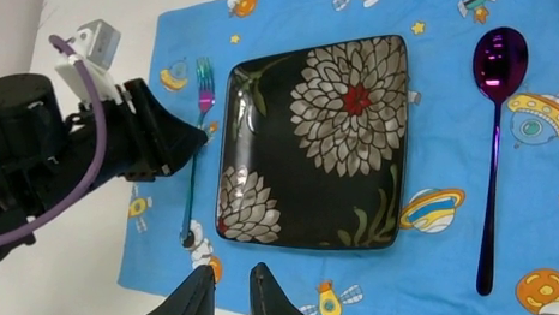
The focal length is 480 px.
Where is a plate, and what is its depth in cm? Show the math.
Location: (318, 141)
Endpoints: (308, 248), (317, 46)
Size in pixels = sqrt((317 - 308)^2 + (248 - 46)^2) = 202 px
Real size ≈ 19.3 cm
Depth = focal length * real size / size in pixels = 480 * 19.3 / 202 = 45.9 cm
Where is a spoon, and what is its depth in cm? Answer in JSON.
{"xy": [492, 149], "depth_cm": 37.4}
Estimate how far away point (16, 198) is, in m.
0.365
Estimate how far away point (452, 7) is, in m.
0.407
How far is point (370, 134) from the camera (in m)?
0.429
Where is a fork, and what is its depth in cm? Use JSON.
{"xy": [191, 191], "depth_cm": 55.2}
